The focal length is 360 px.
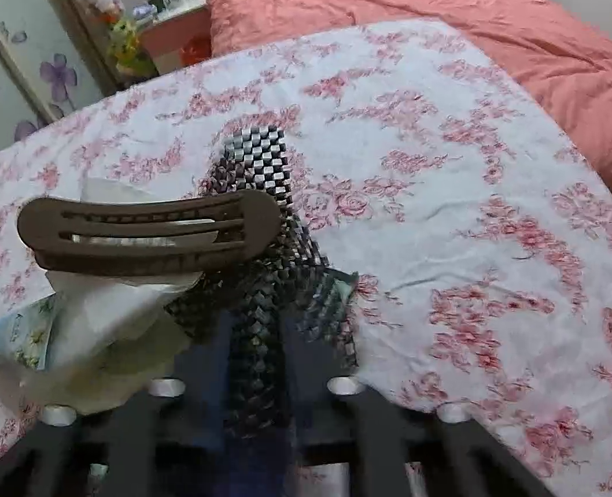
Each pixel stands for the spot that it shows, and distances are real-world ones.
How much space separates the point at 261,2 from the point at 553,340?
4.851 feet

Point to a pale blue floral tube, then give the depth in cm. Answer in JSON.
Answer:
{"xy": [18, 332], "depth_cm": 12.0}

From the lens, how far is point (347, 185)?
0.19 meters

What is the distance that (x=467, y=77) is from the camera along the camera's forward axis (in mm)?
232

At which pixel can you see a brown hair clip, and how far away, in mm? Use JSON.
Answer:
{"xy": [148, 231], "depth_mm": 124}

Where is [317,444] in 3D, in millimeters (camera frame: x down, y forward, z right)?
(40, 66, 3)

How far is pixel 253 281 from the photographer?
0.12 meters

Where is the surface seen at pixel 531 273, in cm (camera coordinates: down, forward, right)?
(1.3, 14.0, 10.5)

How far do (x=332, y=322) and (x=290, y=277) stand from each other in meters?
0.02

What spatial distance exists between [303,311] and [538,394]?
0.10 metres

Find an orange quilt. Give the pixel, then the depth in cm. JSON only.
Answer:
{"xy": [518, 29], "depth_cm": 78.7}

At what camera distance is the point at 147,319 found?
0.12 m

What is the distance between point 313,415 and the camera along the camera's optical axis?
2.88 inches

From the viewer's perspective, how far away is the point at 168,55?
5.322 ft

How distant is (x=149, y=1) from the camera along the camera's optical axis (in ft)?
4.96

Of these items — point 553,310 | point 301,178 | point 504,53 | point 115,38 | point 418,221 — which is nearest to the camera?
point 553,310

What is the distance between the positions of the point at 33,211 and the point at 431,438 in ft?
0.49

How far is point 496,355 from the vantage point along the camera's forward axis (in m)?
0.12

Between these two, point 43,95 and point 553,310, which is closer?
point 553,310

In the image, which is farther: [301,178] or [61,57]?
[61,57]
